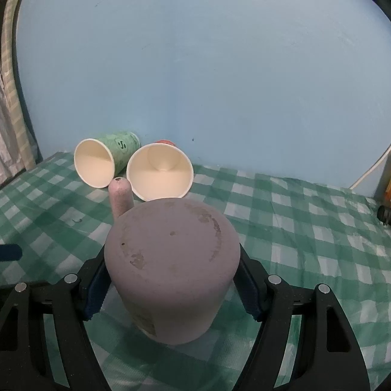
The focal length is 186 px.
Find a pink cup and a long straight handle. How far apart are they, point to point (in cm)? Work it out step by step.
Pink cup: at (173, 270), depth ~ 6.9 cm
Long straight handle: at (120, 195), depth ~ 12.8 cm
Difference across the image ~ 4.8 cm
Depth difference = 12.8 - 6.9 = 5.9 cm
Distance = sqrt(difference across the image**2 + depth difference**2) = sqrt(4.8**2 + 5.9**2) = 7.6 cm
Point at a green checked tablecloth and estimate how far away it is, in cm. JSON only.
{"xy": [299, 227], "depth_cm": 21.2}
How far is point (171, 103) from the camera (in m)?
0.33
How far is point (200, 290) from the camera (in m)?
0.07
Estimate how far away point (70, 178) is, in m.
0.34
